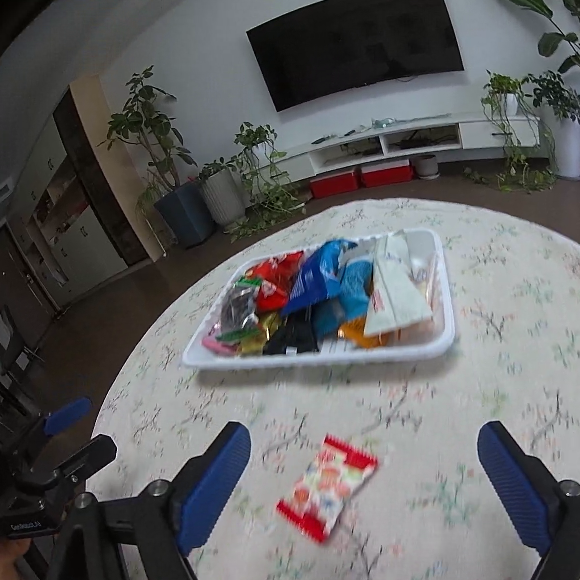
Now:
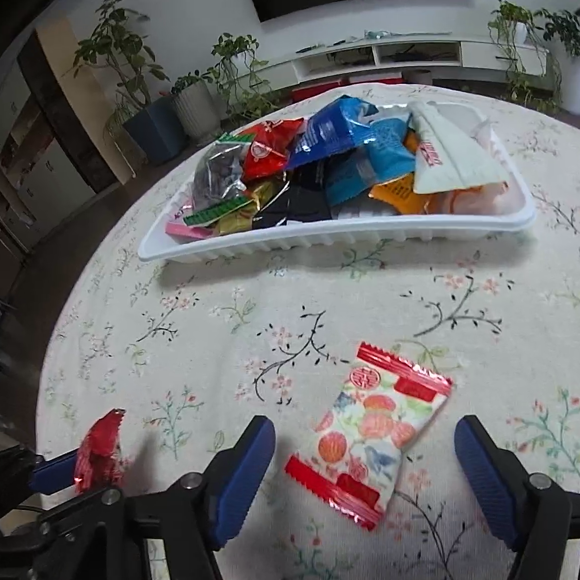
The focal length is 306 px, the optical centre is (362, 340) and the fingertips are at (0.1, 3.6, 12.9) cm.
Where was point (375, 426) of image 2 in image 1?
[326, 483]
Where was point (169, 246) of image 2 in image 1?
[205, 358]
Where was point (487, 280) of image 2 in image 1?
[417, 390]
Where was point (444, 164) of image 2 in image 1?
[385, 309]
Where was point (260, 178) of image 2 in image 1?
[269, 310]
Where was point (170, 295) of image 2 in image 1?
[207, 392]
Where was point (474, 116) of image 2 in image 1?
[432, 242]
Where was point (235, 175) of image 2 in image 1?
[250, 310]
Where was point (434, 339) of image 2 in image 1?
[374, 433]
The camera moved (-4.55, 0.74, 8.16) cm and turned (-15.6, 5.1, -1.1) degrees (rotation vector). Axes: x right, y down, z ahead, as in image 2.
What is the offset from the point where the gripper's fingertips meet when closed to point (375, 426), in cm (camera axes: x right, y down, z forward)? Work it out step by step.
In image 1: (326, 483)
Lens distortion: large, but it mostly cancels out here
With the camera's turn undone = (326, 483) rotated by (15.6, -5.1, 1.1) degrees = (300, 391)
Parallax in x = 300 - 375 = -75 px
Pixels from centre = 300 - 362 = -62 px
Depth = (focal length · move right - pixels from centre · move ahead) / parallax = (306 · (-4.55) - (-62) · 8.16) / (-75) = (-1392.3 - (-505.92)) / (-75) = -886.38 / (-75) = 11.8 cm
Right of the camera = (x - centre x) · depth / focal length = (375 - 362) · 11.8 / 306 = 0.5 cm
Down from the camera = (y - centre y) · depth / focal length = (426 - 340) · 11.8 / 306 = 3.3 cm
From the fingertips = (right, down, depth) - fingertips = (0.5, 3.3, 11.8) - (0.1, 3.6, 12.9) = (0.4, -0.3, -1.1) cm
Between the fingers? yes
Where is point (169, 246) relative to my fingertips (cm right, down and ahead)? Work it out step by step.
In image 1: (205, 358)
Lens distortion: too large to triangulate
Depth by eye ≈ 20.2 cm
Right of the camera ≈ -15.6 cm
Down from the camera ≈ -7.6 cm
From the fingertips = (right, down, depth) - fingertips = (-15.6, -7.6, 20.2) - (0.1, 3.6, 12.9) = (-15.7, -11.2, 7.3) cm
Between the fingers? no
